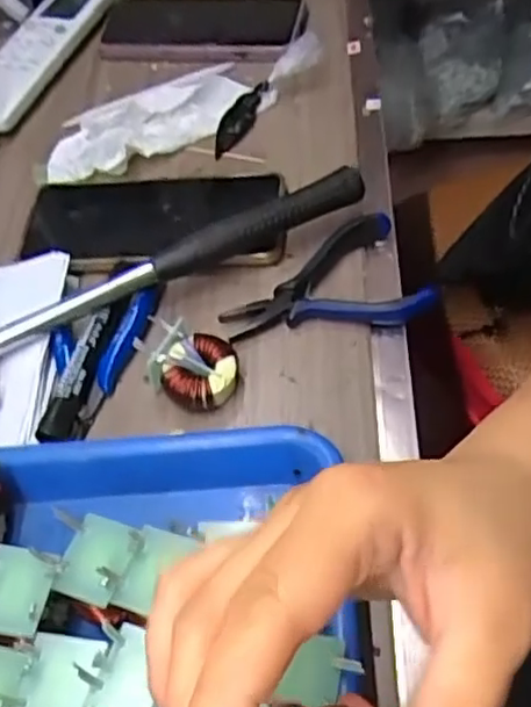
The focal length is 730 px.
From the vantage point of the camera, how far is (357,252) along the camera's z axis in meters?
0.454

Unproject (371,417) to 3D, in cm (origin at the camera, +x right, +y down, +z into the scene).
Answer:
(5.7, 3.6, 38.5)

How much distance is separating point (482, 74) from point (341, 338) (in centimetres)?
118.9

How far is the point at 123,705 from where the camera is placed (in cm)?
26.2

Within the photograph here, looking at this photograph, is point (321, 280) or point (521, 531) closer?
point (521, 531)

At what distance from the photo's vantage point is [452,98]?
1458 millimetres

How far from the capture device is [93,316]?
0.431m

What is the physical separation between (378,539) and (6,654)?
0.628 ft

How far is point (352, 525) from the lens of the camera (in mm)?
161

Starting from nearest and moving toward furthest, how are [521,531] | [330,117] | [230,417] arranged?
[521,531]
[230,417]
[330,117]

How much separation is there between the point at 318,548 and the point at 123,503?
226 mm

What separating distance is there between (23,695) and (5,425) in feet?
0.541

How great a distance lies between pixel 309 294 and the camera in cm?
44.0

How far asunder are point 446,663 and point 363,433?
223mm

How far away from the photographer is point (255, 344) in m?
0.424

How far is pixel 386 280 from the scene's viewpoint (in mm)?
446

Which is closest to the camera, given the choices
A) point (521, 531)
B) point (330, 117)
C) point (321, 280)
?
point (521, 531)

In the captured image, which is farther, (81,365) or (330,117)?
(330,117)

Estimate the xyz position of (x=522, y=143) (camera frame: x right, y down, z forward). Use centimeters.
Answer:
(52.2, -41.1, 152.6)

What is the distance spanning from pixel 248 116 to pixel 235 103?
0.72 inches

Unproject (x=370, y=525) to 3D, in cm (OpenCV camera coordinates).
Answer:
(2.4, 4.0, 16.2)

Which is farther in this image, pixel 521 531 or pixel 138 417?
pixel 138 417

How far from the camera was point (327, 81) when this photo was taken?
0.566 metres
